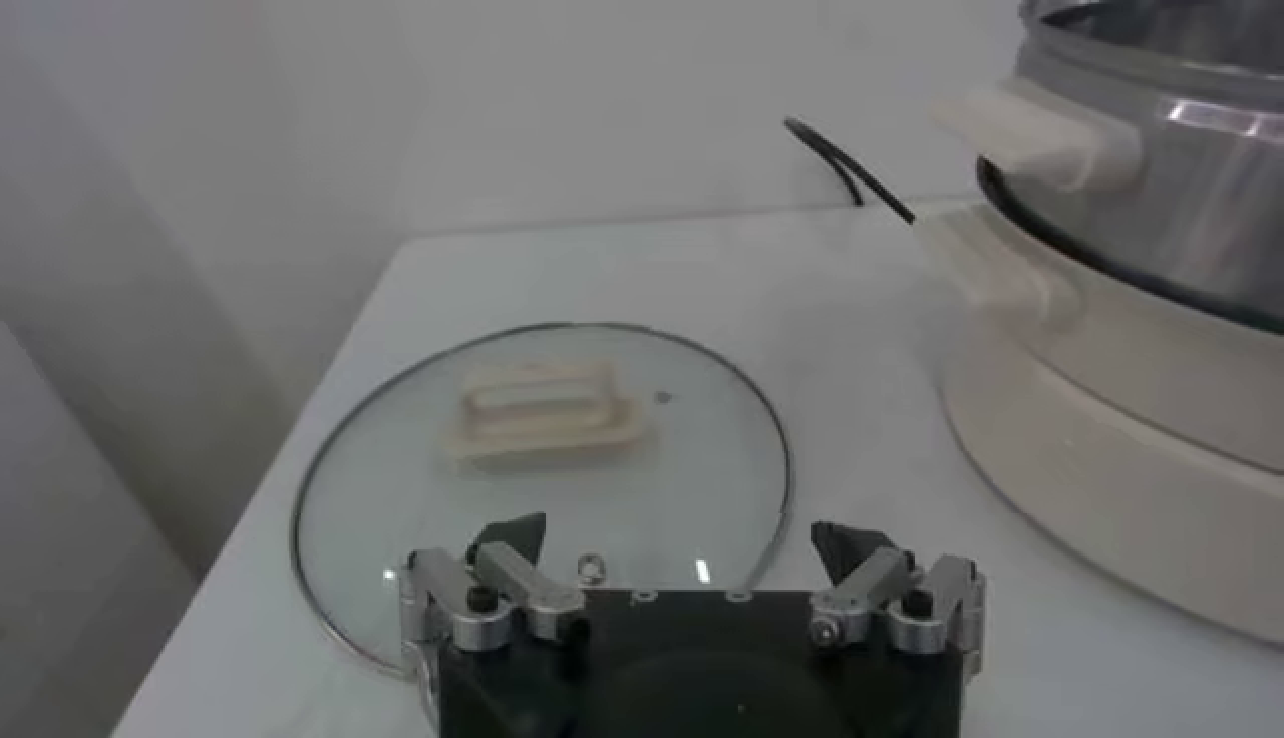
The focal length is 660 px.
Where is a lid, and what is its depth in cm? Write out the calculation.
Pixel: (590, 424)
Opposite edges: (292, 541), (779, 422)
Size in pixels = √((779 - 292)² + (541 - 422)²) = 501 px
Physical size ≈ 28.4 cm
Distance from the camera = focal length · physical size / size in pixels = 660 · 28.4 / 501 = 37.4 cm
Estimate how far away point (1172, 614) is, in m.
0.296
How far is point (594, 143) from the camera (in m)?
0.606
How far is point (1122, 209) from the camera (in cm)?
24.6
